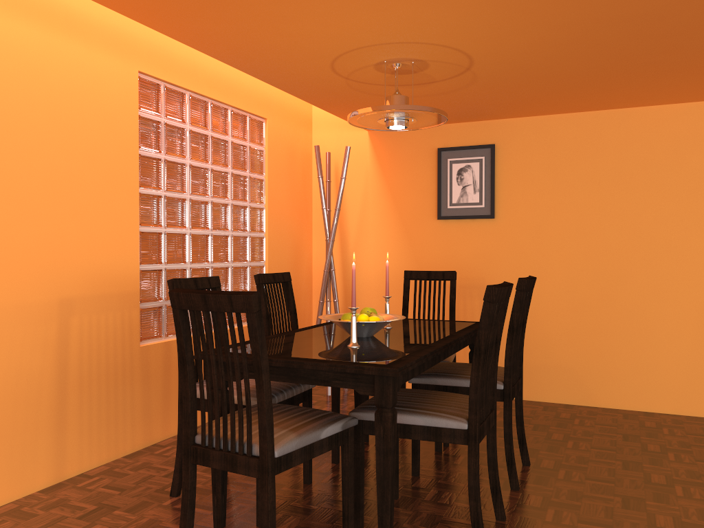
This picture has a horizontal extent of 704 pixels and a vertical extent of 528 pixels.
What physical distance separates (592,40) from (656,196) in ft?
4.52

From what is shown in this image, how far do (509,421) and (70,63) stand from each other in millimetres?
2207

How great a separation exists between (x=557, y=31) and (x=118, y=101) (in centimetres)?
182

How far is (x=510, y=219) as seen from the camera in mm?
3724

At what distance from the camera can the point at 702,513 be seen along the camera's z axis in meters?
2.09

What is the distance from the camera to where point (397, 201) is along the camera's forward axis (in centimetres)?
402

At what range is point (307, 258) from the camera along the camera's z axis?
4.22 metres

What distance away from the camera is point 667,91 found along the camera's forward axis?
310cm

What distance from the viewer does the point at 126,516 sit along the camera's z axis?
6.79 feet

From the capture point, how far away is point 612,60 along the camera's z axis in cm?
260

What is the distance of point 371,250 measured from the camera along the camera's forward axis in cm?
410

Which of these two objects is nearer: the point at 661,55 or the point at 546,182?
the point at 661,55

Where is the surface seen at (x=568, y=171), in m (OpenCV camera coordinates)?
(1.27, -0.54, 3.58)

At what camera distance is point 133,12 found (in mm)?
2073

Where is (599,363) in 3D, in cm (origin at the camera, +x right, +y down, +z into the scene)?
(144, 58, 353)

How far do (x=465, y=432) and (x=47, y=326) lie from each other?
160 centimetres

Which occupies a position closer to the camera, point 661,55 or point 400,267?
point 661,55

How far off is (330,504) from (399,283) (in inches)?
79.9

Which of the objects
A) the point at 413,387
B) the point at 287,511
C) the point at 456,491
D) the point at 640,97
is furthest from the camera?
the point at 640,97

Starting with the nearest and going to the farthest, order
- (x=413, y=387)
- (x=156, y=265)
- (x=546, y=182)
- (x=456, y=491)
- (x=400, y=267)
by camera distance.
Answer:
(x=456, y=491)
(x=413, y=387)
(x=156, y=265)
(x=546, y=182)
(x=400, y=267)

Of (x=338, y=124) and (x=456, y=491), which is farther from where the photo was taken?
(x=338, y=124)

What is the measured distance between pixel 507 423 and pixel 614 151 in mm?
1932

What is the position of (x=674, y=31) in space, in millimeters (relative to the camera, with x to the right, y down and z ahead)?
(1193, -860, 2253)
